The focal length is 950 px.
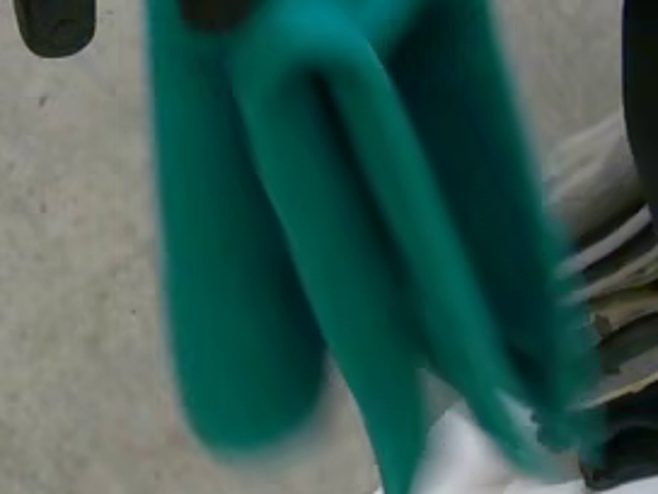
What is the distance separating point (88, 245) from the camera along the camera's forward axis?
2.471ft

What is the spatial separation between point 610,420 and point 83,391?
37.6 cm

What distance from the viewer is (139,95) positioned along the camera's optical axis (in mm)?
848

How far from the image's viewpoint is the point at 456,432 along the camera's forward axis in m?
0.898

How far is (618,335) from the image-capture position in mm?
603

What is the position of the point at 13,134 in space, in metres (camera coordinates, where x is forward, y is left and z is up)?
(0.743, 0.248, 0.089)

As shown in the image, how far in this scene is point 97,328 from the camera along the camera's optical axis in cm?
73.2

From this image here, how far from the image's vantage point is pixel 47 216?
0.737 m

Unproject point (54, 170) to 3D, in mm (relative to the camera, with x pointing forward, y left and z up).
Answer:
(757, 220, 61)

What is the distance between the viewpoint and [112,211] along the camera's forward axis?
78.2 centimetres

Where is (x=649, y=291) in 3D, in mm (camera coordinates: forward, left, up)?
(587, -189, -28)

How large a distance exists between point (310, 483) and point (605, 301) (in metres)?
0.337

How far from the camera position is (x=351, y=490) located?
851 millimetres

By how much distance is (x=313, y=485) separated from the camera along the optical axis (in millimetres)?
824
